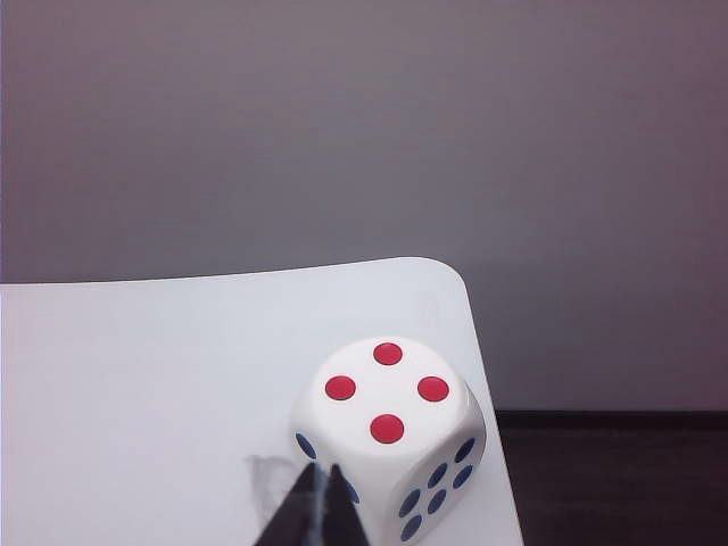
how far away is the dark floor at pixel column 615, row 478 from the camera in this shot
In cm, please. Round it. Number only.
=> 106
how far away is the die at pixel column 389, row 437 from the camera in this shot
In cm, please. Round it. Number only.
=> 25
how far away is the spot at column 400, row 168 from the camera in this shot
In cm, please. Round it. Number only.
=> 77
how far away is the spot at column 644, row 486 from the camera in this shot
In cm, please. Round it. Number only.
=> 105
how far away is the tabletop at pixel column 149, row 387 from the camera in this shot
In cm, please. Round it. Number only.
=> 39
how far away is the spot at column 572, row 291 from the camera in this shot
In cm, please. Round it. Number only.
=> 91
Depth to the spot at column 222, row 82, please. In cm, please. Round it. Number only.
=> 70
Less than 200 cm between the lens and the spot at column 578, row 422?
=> Yes.
